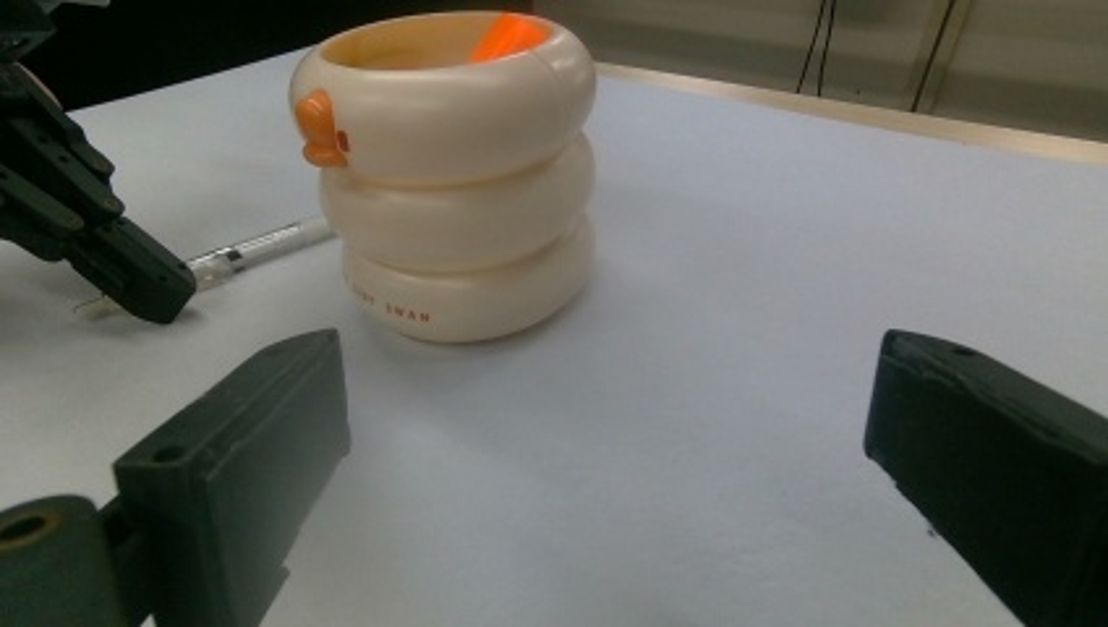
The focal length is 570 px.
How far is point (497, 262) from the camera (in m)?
0.19
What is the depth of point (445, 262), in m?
0.19
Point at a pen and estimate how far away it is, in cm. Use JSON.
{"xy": [228, 259], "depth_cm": 25.9}
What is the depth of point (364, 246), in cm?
19.2
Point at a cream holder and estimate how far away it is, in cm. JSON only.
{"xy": [458, 173], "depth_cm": 17.0}
